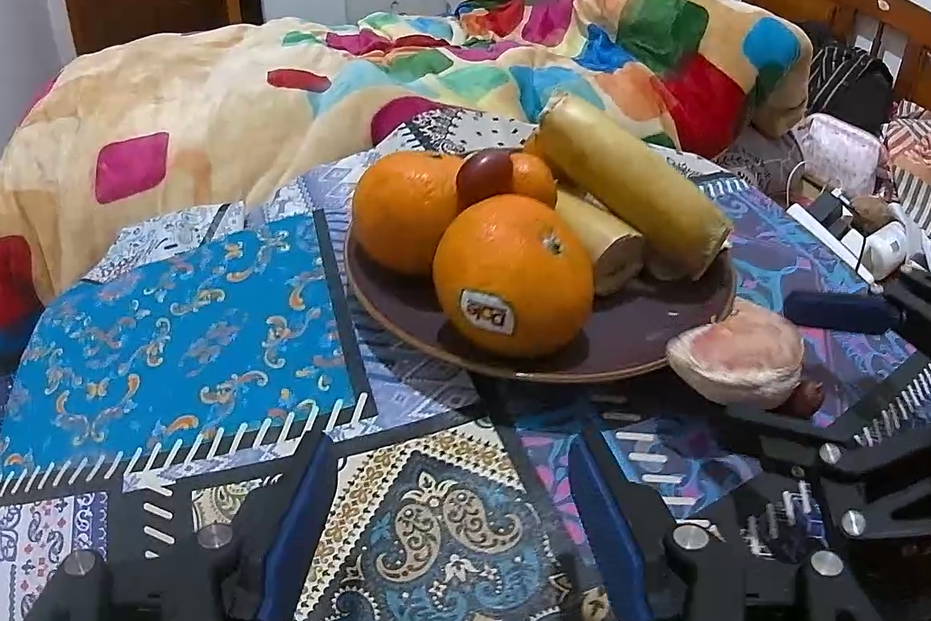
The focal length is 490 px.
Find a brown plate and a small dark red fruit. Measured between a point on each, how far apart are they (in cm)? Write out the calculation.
Brown plate: at (623, 339), depth ≈ 19.8 cm
Small dark red fruit: at (486, 174), depth ≈ 18.7 cm
Offset in the image plane ≈ 8.8 cm
Depth offset = 19.8 − 18.7 = 1.1 cm
Distance = √(offset in the image plane² + depth offset²) = √(8.8² + 1.1²) = 8.9 cm
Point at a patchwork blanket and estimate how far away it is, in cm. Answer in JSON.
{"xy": [158, 123], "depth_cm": 45.3}
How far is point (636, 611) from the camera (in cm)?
6.0
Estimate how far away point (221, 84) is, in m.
0.519
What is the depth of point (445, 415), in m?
0.185
